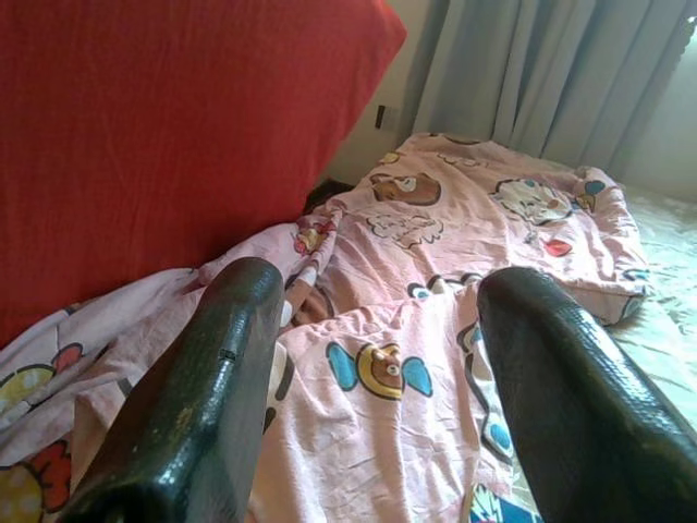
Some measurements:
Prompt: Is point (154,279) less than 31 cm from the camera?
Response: Nope.

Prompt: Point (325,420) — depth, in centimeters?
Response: About 42.4 cm from the camera.

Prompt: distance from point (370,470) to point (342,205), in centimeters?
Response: Straight line: 58.9 cm.

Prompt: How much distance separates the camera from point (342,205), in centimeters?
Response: About 91.6 cm.

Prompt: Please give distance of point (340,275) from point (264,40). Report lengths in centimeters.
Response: The distance is about 36.7 cm.

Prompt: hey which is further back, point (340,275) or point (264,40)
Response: Point (340,275), I'd say.

